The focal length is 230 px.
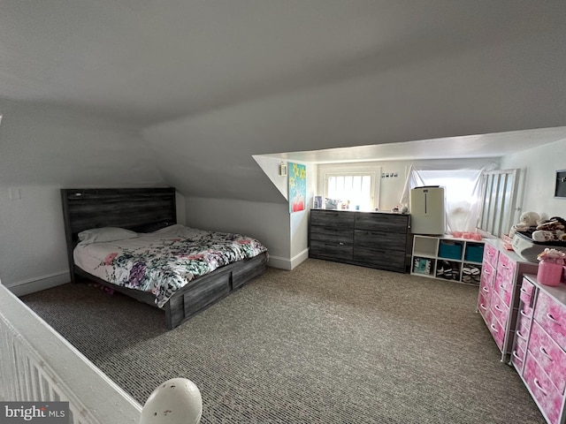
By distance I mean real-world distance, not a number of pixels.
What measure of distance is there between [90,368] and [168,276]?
5.02ft

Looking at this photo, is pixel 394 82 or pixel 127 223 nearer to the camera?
pixel 394 82

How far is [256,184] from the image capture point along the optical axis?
11.4 ft

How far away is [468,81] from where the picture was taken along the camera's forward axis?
1.36m

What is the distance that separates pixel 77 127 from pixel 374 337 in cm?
381

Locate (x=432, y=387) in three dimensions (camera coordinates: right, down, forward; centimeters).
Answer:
(107, 126, 167)

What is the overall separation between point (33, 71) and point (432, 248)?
4.78 meters

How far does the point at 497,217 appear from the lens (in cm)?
304

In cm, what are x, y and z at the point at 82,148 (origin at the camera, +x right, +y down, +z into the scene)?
(-248, -78, 289)

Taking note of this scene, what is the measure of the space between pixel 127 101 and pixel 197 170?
64.4 inches

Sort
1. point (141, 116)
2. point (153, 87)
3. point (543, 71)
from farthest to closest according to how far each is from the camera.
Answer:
1. point (141, 116)
2. point (153, 87)
3. point (543, 71)

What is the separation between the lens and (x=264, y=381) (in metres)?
1.73

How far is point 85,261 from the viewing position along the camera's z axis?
119 inches

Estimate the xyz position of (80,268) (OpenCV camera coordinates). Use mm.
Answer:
(-2792, 772, 3207)

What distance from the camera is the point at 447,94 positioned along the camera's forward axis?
1.47 m

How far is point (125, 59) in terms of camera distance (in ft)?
4.52

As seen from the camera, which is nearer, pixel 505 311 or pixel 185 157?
pixel 505 311

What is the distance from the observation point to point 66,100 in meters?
1.97

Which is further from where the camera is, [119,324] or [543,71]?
[119,324]

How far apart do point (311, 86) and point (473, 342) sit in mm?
2625

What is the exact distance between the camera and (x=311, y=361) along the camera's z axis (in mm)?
1912

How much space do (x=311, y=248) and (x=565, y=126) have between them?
3.35m

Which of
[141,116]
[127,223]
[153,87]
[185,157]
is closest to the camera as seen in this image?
[153,87]
